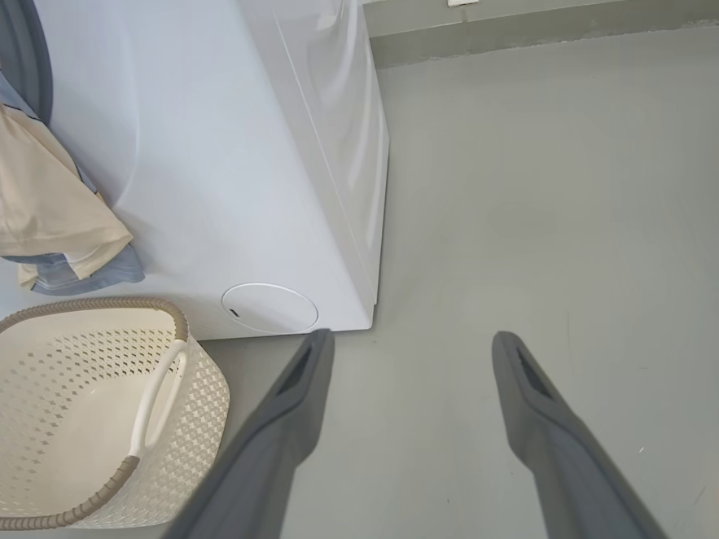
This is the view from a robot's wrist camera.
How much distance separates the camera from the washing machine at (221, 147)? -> 11.6in from the camera.
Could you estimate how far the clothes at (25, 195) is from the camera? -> It's roughly 12.0in from the lens.
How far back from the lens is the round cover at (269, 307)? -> The camera is 17.8in from the round cover at (269, 307).
